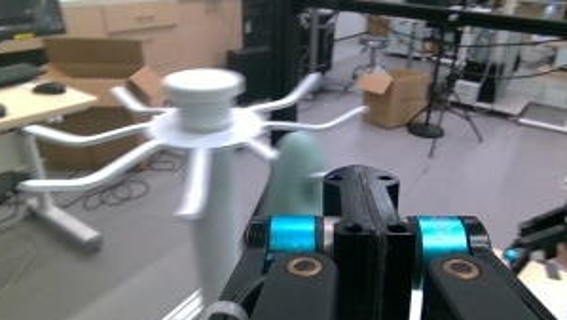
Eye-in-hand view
How far away from the viewer does the spot at pixel [365, 27] sit in feet? No need to be exact.
Somewhere near 15 feet.
How far from the camera would you say the spot at pixel [450, 146] is in feet? No need to be exact.
I'd estimate 9 feet.
Range to the spot at pixel [528, 89] in feet? No need to be exact.
Maybe 13 feet.
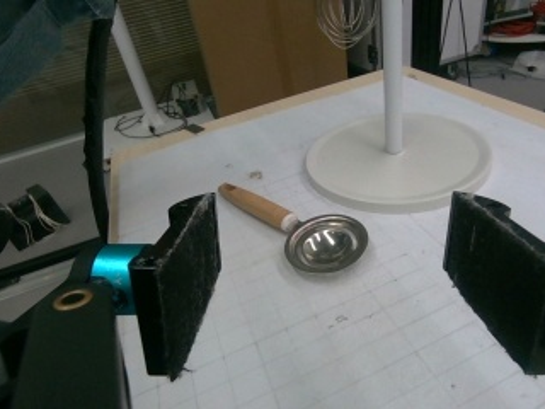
How far away from the viewer does the spot at pixel [252, 247] sit in feet? No need to be exact.
Somewhere near 1 foot.
How far from the camera would you say the spot at pixel [307, 232] is in feet? No need to be exact.
I'd estimate 1 foot.
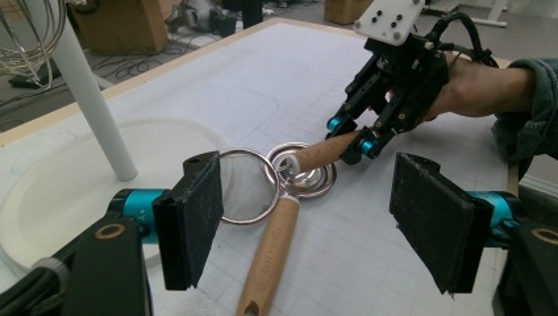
How far away from the viewer does the spot at pixel [517, 37] sit in feet? No need to be exact.
Somewhere near 8 feet.
